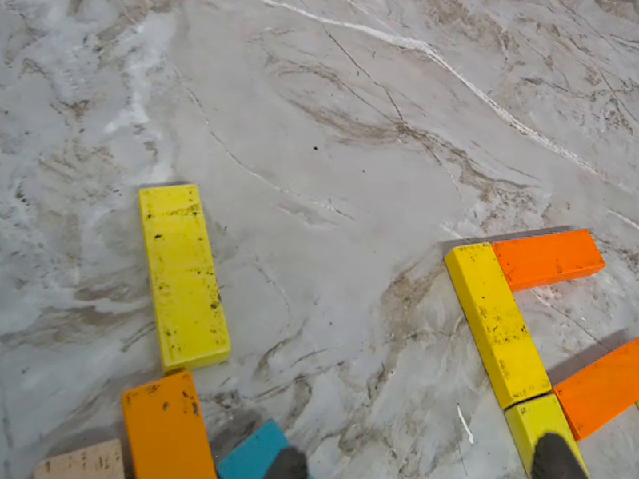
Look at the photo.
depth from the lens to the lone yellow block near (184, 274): 28 cm
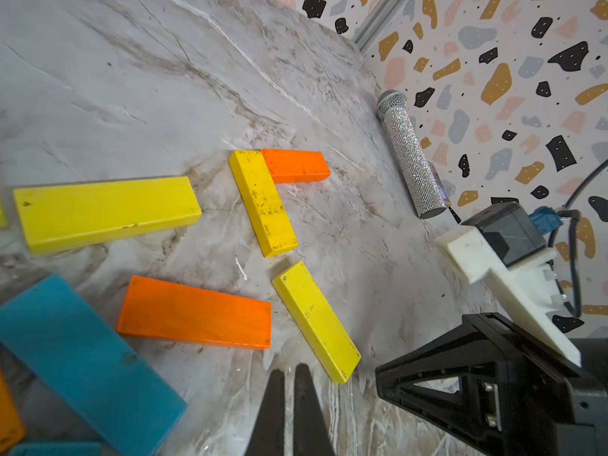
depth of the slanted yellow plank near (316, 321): 20 cm
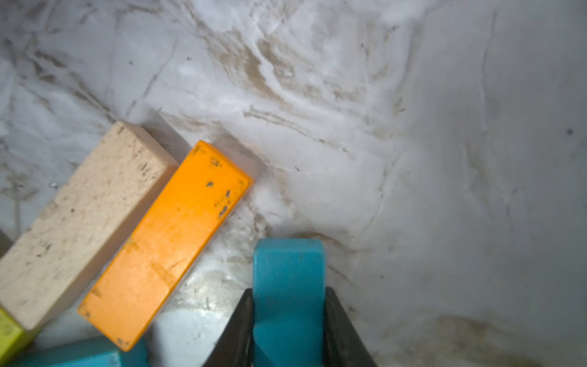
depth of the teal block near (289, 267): 8 cm
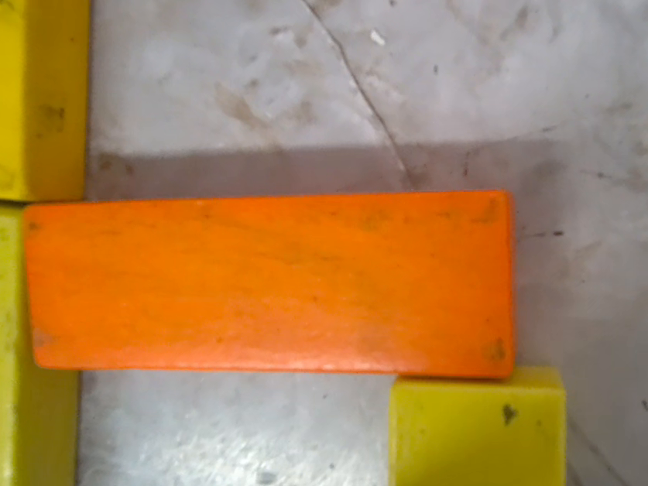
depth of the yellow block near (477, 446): 8 cm
